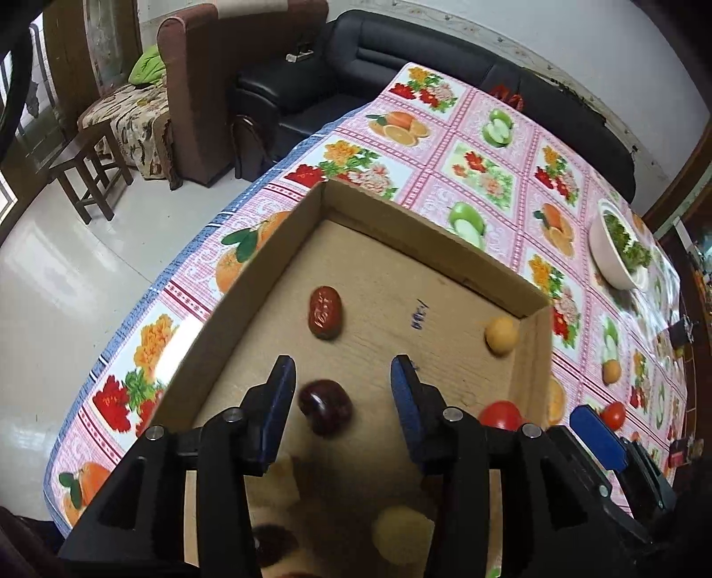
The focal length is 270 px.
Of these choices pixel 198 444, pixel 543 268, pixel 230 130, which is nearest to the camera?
pixel 198 444

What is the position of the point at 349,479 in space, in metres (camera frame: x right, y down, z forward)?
(0.004, 0.108, 0.131)

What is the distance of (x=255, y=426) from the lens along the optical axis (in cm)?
7.4

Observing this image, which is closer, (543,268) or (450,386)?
(450,386)

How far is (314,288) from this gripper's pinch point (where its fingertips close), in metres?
0.067

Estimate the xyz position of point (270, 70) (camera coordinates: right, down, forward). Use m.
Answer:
(-0.319, -0.989, 0.896)

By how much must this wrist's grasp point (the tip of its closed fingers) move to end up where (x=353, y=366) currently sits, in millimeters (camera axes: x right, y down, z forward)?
(7, 11, 33)

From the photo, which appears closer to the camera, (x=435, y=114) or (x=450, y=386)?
(x=450, y=386)

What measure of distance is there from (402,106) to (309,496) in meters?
0.439

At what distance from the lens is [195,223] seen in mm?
1135

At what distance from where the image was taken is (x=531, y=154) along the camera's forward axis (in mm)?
305

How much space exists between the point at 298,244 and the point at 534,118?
52.51 inches

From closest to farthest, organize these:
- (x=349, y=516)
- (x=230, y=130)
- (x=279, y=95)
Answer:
1. (x=349, y=516)
2. (x=279, y=95)
3. (x=230, y=130)

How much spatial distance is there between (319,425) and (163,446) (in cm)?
8.3

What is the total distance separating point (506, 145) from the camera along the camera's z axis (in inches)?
12.12

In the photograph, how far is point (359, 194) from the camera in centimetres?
18.2

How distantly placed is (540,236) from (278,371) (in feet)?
1.036

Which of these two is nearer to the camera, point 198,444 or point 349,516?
point 198,444

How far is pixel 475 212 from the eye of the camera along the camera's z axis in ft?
0.822

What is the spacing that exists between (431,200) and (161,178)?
1594mm

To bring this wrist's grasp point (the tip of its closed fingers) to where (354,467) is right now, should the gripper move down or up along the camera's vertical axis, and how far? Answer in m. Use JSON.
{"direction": "down", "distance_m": 0.067}

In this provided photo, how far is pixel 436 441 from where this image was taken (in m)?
0.069

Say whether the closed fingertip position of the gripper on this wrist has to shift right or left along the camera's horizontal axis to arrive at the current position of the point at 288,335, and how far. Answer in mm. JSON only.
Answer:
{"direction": "left", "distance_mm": 33}

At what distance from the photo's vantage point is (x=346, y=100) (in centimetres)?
107.9

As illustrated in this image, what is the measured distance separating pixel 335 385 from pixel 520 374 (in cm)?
14.6

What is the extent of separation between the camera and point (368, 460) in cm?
13.7

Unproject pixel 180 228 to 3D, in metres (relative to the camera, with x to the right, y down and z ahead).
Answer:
(-0.763, -0.300, 1.113)
